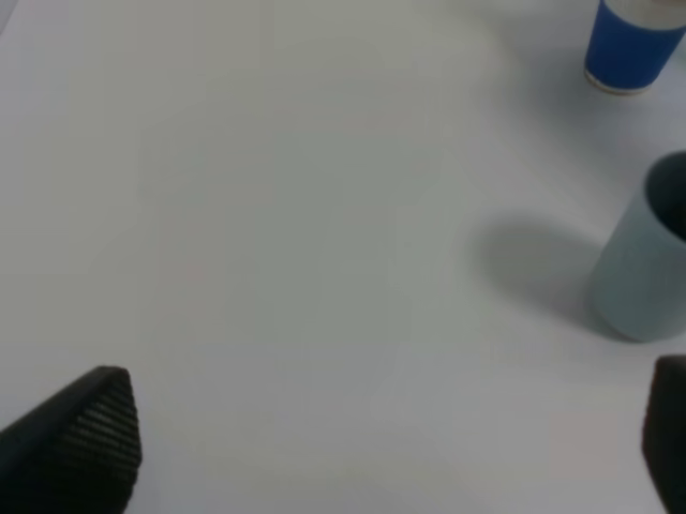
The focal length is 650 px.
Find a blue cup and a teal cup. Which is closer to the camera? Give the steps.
Blue cup: at (637, 34), depth ≈ 45.6 cm
Teal cup: at (639, 273), depth ≈ 34.8 cm
Depths: 34.8 < 45.6
Answer: teal cup
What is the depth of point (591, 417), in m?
0.355
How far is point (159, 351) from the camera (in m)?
0.376
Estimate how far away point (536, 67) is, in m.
0.530
